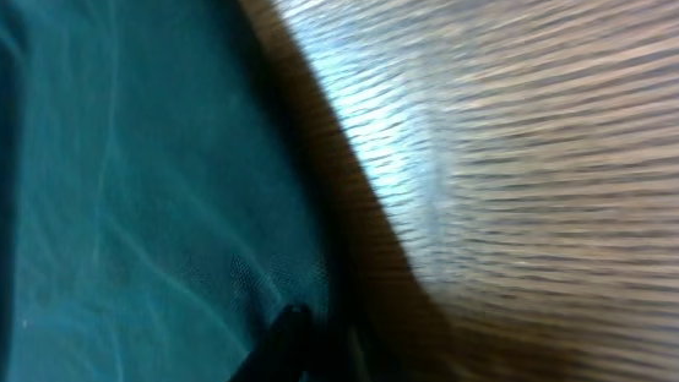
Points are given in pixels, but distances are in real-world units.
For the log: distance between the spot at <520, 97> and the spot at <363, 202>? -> roughly 4.0 cm
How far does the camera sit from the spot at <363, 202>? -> Estimated at 9.4 cm.
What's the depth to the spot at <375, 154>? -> That's 9.0 cm.
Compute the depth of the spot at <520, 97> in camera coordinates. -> 7.2 cm, roughly.
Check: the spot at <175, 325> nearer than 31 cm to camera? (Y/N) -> Y.
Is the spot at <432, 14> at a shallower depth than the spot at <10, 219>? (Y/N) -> Y.
